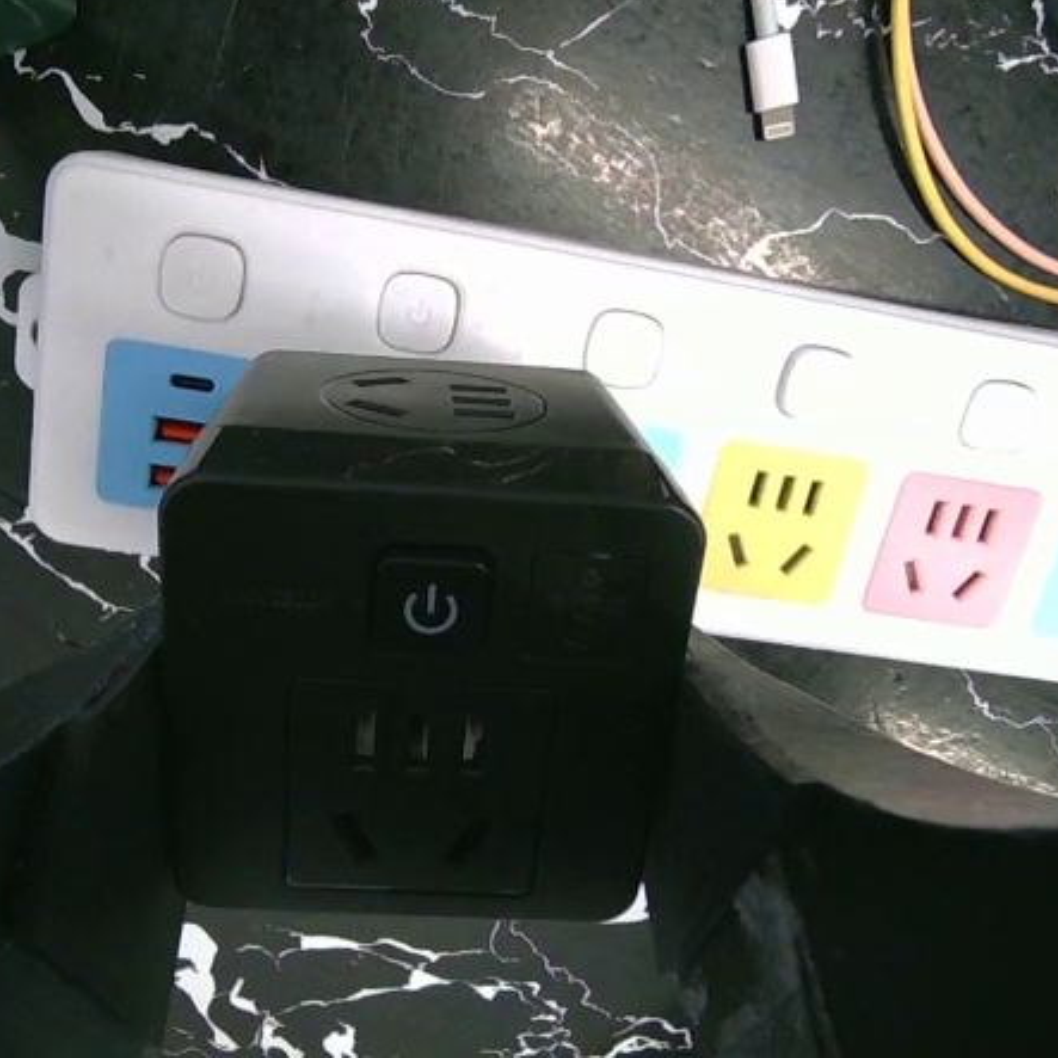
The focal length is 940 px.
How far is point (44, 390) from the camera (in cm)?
18.2
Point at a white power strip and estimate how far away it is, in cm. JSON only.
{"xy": [920, 486], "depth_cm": 20.0}
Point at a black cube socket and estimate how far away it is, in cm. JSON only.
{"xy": [431, 562], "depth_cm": 9.8}
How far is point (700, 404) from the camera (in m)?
0.192
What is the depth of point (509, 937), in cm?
26.9
